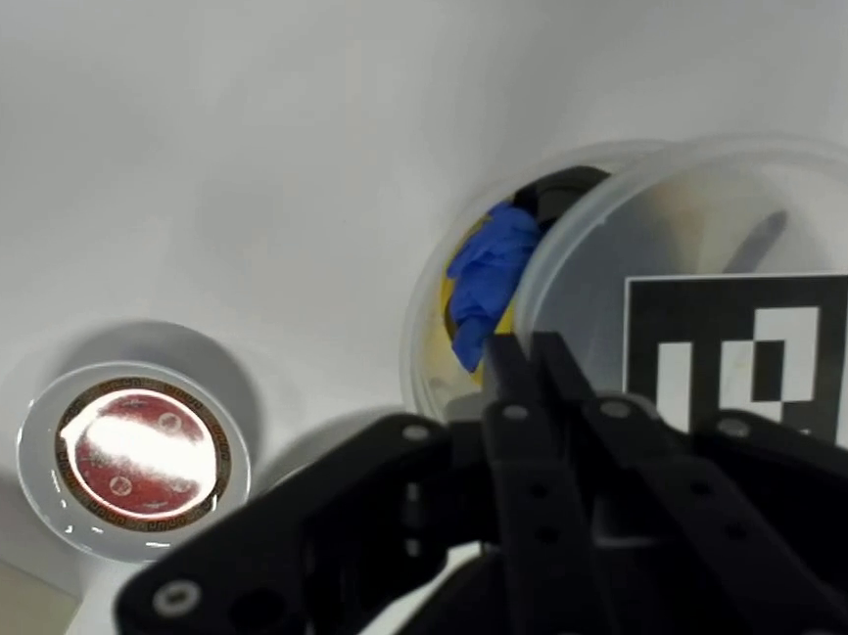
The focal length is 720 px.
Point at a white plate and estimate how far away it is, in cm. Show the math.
Pixel: (133, 455)
Endpoints: (37, 514), (215, 399)
Apparent size = √((215 - 37)² + (514 - 399)²) = 212 px
Real size ≈ 8.3 cm
Distance from the camera = focal length · real size / apparent size = 720 · 8.3 / 212 = 28.2 cm
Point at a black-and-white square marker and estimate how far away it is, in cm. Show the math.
Pixel: (733, 335)
Endpoints: (625, 350), (844, 358)
Apparent size = √((844 - 625)² + (358 - 350)²) = 219 px
Real size ≈ 5.4 cm
Distance from the camera = focal length · real size / apparent size = 720 · 5.4 / 219 = 17.8 cm
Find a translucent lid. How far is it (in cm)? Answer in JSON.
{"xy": [751, 281], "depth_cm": 17.6}
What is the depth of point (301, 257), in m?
0.262
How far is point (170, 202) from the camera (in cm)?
25.5
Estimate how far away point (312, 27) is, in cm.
23.8
